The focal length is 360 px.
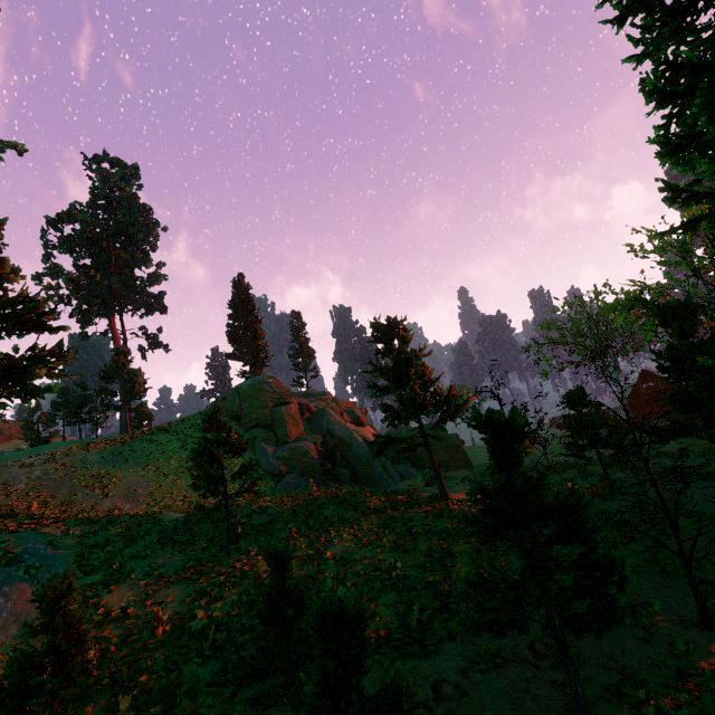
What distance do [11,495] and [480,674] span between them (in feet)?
96.1

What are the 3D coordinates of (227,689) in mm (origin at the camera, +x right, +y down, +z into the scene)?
(-3294, 8411, 9047)

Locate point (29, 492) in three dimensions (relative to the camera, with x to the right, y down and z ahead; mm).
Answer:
(-21869, 8979, 23844)

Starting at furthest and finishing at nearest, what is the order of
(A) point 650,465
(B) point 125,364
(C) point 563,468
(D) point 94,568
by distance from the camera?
(B) point 125,364 > (C) point 563,468 > (A) point 650,465 > (D) point 94,568

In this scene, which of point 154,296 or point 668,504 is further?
point 154,296

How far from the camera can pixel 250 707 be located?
8508 millimetres

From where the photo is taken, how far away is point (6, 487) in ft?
78.8

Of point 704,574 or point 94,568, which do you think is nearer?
point 704,574

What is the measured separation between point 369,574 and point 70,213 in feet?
164

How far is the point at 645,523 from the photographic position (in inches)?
581

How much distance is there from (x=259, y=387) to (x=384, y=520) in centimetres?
1856

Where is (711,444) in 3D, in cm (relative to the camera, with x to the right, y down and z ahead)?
(2578, 631, 2606)

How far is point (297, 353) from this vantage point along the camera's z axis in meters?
58.7

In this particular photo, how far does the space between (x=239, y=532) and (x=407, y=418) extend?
33.3 ft

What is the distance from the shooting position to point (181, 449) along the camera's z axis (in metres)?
28.8

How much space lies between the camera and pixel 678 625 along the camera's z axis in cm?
957

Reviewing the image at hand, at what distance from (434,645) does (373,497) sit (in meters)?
11.2

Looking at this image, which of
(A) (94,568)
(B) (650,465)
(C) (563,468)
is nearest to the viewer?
(A) (94,568)

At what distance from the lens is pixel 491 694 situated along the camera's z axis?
8.00 metres

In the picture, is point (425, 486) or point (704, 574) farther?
point (425, 486)

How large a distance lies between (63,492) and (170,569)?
1619cm

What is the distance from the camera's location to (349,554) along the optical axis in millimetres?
14805

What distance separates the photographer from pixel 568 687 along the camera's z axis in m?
7.98
